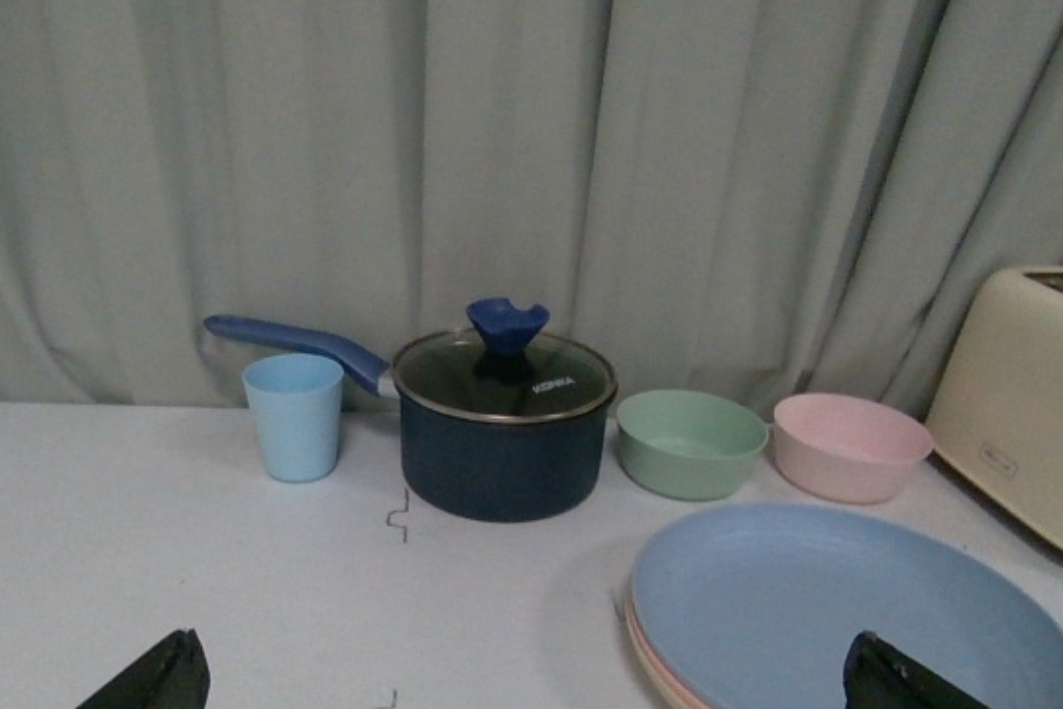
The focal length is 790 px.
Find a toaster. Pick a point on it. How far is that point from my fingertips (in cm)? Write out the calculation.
Where the fingertips would meet: at (506, 638), depth ≈ 10.2 cm
Toaster: at (999, 407), depth ≈ 59.5 cm
Ahead = object depth - fingertip depth = 59.5 - 10.2 = 49.3 cm
Right of the fingertips ≈ 42.1 cm
Down from the fingertips ≈ -7.2 cm
Distance = √(ahead² + right² + down²) = √(49.3² + 42.1² + (-7.2)²) = 65.2 cm
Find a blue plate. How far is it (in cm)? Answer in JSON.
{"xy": [755, 594], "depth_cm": 50.1}
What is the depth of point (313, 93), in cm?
55.5
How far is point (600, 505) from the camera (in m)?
0.60
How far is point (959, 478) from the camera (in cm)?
64.8
